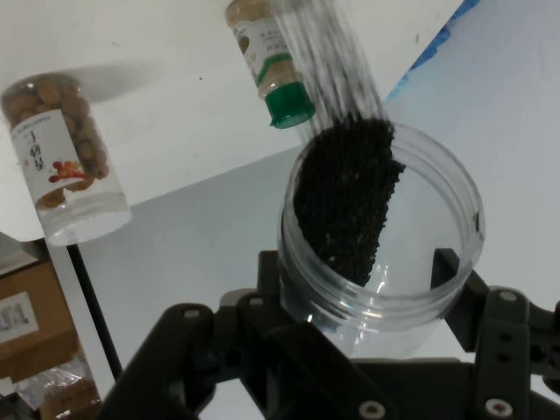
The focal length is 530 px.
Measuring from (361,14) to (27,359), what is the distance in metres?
1.068

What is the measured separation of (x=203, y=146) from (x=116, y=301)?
563 millimetres

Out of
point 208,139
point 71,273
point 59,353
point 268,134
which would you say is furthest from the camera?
point 59,353

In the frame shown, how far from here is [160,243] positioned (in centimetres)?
112.5

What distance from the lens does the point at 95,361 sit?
1.074 metres

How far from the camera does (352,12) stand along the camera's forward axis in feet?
1.696

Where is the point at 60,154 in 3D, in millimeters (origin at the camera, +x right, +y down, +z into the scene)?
(-159, -40, 390)

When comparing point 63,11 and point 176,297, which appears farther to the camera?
point 176,297

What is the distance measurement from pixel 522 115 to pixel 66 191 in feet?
2.411

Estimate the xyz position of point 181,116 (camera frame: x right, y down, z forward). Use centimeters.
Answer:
(-10.7, -10.2, 58.2)

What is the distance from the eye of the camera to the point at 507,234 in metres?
0.935

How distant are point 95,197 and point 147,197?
16.92 inches

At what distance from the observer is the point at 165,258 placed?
1124 millimetres

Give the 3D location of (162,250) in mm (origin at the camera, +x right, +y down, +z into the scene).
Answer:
(-246, 85, 1125)

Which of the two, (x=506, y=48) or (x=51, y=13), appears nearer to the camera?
(x=51, y=13)

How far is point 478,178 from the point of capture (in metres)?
0.941

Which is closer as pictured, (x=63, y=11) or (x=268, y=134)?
(x=63, y=11)

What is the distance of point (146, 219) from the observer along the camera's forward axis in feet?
3.702

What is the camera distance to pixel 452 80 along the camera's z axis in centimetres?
91.2

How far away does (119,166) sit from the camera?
0.646 m

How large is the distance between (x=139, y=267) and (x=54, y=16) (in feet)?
2.731

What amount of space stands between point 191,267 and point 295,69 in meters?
0.770

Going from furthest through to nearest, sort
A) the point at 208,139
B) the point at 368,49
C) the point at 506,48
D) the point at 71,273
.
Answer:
the point at 71,273 > the point at 506,48 > the point at 208,139 > the point at 368,49
